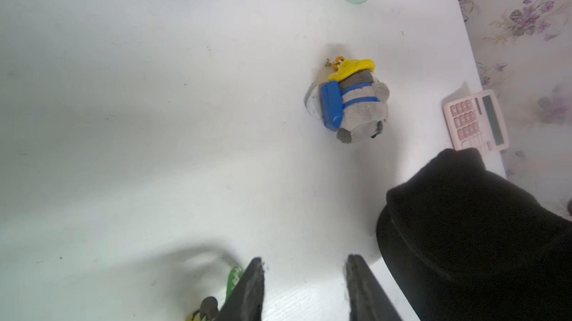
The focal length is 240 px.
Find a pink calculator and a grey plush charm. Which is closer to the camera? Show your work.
Pink calculator: at (477, 121), depth ≈ 46.6 cm
Grey plush charm: at (356, 107), depth ≈ 23.8 cm
Depths: 23.8 < 46.6
Closer to the camera: grey plush charm
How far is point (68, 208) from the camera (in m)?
0.15
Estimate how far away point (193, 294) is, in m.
0.17
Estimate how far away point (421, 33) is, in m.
0.45
